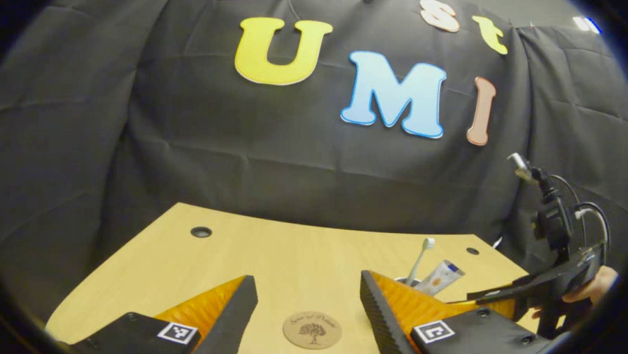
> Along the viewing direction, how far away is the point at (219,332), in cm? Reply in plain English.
Measured from the camera, the point at (219,332) is 7.1 cm away.
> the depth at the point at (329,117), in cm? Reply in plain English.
The distance from the camera to the point at (329,117) is 80.3 cm.
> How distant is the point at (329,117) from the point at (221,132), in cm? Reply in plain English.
The 3D distance between the point at (221,132) and the point at (329,117) comes to 42.1 cm.
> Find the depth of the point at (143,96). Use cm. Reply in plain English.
From the lens, the point at (143,96) is about 72.8 cm away.
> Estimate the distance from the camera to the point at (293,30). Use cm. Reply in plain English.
The point at (293,30) is at a depth of 75.8 cm.
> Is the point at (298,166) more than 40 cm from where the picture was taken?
Yes.
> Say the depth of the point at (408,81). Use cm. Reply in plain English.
Measured from the camera, the point at (408,81) is 77.3 cm away.
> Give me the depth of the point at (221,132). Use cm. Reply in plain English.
From the lens, the point at (221,132) is about 79.0 cm away.
